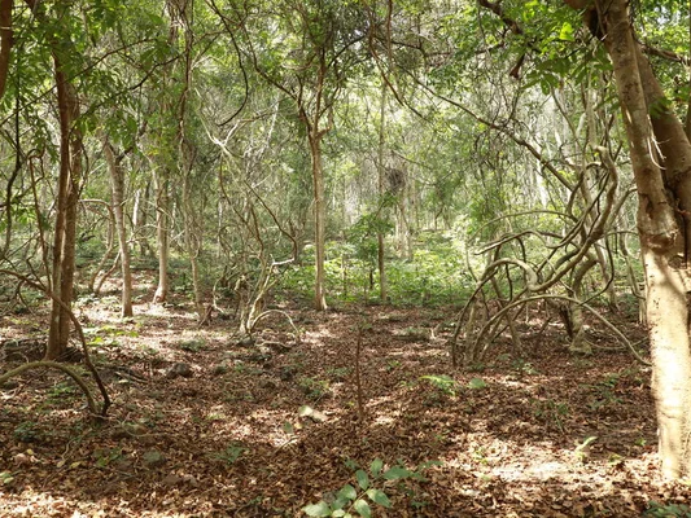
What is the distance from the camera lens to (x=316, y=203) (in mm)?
11463

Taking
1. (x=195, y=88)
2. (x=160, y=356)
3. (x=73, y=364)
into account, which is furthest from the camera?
(x=195, y=88)

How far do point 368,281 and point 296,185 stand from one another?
5.47m

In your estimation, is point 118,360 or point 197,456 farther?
point 118,360

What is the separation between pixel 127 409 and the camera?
450cm

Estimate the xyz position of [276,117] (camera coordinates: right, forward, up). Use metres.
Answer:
(-1.78, 12.26, 3.66)

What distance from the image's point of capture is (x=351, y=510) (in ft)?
9.37

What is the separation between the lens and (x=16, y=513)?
2.67 meters

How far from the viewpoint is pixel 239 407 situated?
5.15 meters

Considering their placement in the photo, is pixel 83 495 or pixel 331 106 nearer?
pixel 83 495

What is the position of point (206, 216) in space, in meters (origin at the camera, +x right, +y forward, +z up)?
(-4.73, 16.14, 1.43)

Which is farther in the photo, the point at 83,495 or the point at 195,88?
the point at 195,88

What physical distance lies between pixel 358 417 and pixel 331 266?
995cm

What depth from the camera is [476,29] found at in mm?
7268

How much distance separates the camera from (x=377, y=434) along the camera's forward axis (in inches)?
164

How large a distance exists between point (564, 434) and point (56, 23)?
529cm

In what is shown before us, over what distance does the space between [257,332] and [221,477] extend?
5.84 meters

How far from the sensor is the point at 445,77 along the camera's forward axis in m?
8.49

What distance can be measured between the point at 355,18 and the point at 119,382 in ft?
22.9

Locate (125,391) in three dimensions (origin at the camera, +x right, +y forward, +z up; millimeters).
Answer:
(-2397, 5132, -1444)

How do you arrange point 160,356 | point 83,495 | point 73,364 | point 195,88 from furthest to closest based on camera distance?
point 195,88
point 160,356
point 73,364
point 83,495

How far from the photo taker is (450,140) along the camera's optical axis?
12.4 m

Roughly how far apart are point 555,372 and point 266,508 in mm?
4214
